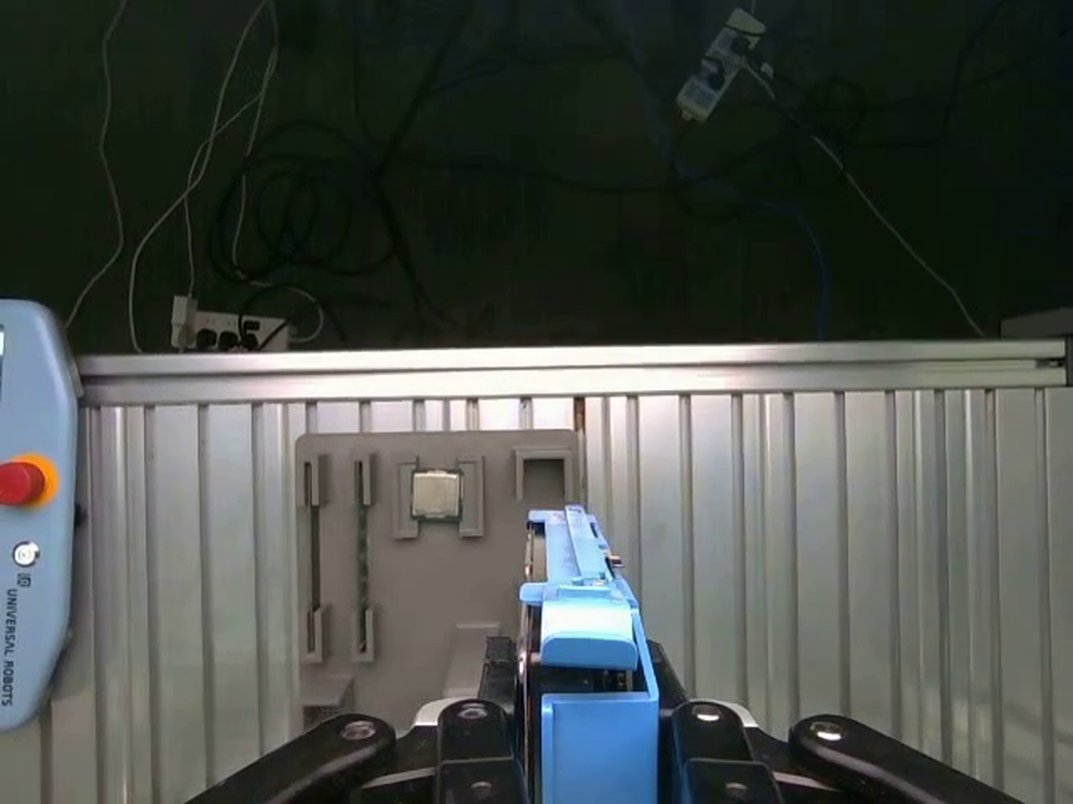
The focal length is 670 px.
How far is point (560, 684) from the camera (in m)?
0.129
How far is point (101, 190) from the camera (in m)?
1.325
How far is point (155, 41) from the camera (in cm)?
133.1
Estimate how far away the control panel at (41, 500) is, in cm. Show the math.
Real size ≈ 27.9 cm
Edge pixels: (41, 305), (41, 707)
Size in the image = 707 - 305 = 402 px
Depth = focal length × real size / size in the image = 670 × 27.9 / 402 = 46.5 cm
